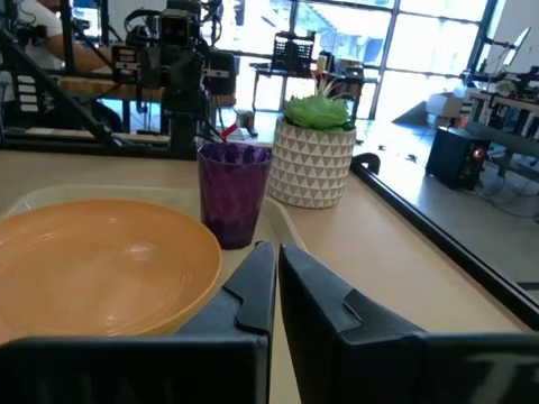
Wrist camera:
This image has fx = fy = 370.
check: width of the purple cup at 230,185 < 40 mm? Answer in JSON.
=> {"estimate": false}
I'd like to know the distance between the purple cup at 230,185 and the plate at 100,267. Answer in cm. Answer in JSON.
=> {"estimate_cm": 17.0}
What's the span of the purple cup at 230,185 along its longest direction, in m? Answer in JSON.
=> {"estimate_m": 0.133}
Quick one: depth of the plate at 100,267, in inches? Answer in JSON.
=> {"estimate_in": 15.7}
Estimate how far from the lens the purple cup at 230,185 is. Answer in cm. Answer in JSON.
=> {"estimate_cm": 41.8}
